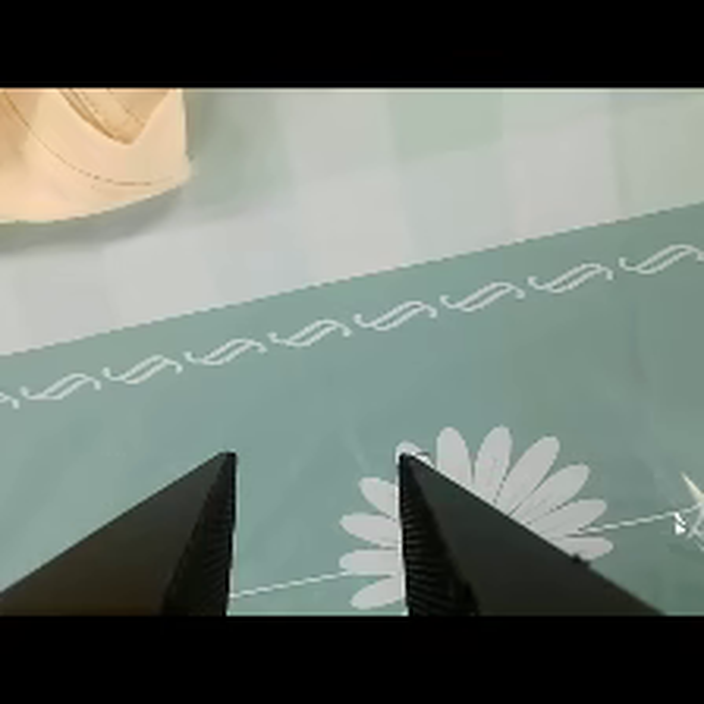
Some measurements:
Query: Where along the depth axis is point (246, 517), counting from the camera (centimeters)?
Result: 32.5 centimeters.
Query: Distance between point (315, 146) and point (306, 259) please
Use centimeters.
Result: 4.2 centimeters.
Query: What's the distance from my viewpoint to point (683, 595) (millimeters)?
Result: 337 millimeters.
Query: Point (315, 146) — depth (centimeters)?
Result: 27.5 centimeters.
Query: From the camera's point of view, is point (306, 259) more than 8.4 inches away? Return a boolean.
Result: True
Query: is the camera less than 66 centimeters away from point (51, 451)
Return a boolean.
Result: True
